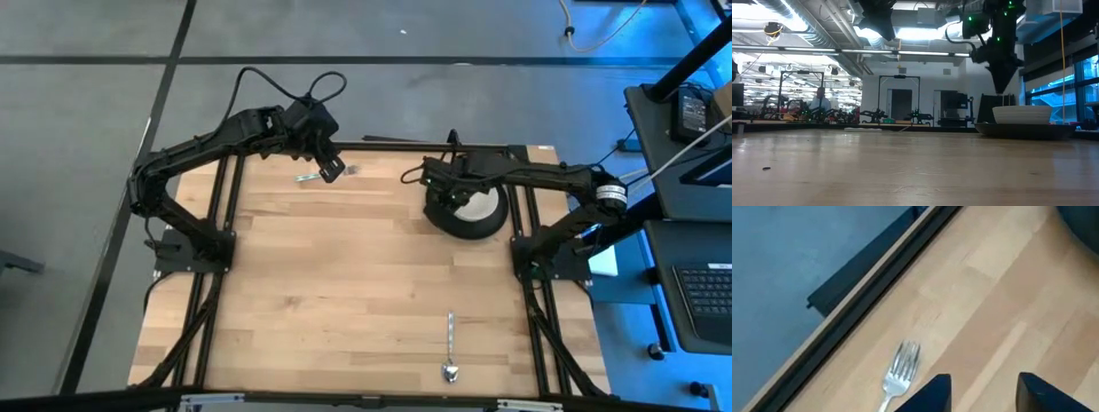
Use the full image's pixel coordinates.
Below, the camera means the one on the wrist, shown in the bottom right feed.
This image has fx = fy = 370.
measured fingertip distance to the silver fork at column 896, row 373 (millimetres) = 297
